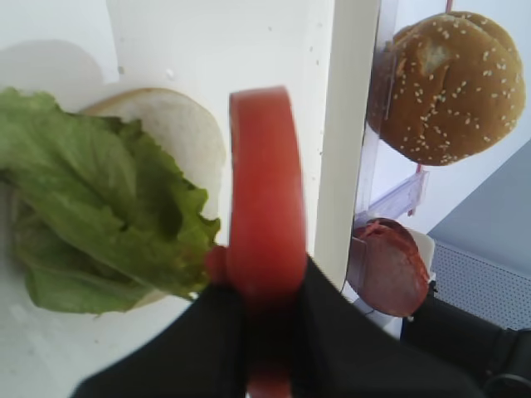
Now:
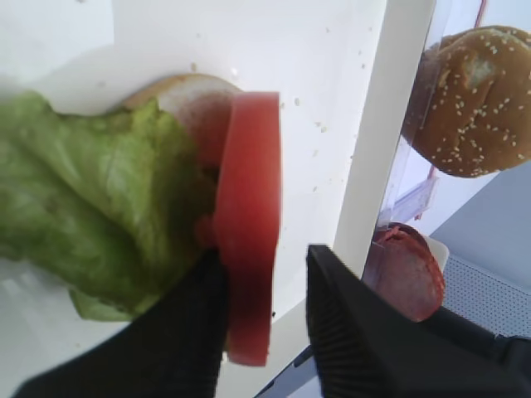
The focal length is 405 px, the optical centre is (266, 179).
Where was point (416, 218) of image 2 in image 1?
[409, 214]
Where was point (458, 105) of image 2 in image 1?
[417, 93]
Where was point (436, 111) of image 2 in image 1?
[397, 101]
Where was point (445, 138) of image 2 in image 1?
[409, 126]
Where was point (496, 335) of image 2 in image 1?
[504, 328]
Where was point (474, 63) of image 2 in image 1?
[428, 49]
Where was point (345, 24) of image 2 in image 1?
[290, 22]
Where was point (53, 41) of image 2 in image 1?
out of view
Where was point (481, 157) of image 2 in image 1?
[447, 142]
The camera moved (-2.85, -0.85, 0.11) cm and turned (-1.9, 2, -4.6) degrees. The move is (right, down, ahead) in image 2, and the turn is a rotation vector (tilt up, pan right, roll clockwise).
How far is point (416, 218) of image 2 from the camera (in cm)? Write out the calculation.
In image 1: (409, 214)
Lens distortion: small
Corrected for the turn = (409, 214) rotated by (1.9, -2, 4.6) degrees = (390, 211)
Shift in x = 390 − 416 = -26 px
Pixels from centre = 390 − 266 = 124 px
Depth = (focal length × move right − pixels from centre × move ahead) / shift = (405 × (-2.85) − 124 × 0.11) / (-26) = (-1154.25 − 13.64) / (-26) = -1167.89 / (-26) = 44.9 cm
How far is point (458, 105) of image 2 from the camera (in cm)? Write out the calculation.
In image 1: (417, 93)
Lens distortion: small
Corrected for the turn = (417, 93) rotated by (1.9, -2, 4.6) degrees = (409, 92)
Shift in x = 409 − 458 = -49 px
Pixels from centre = 409 − 266 = 143 px
Depth = (focal length × move right − pixels from centre × move ahead) / shift = (405 × (-2.85) − 143 × 0.11) / (-49) = (-1154.25 − 15.73) / (-49) = -1169.98 / (-49) = 23.9 cm
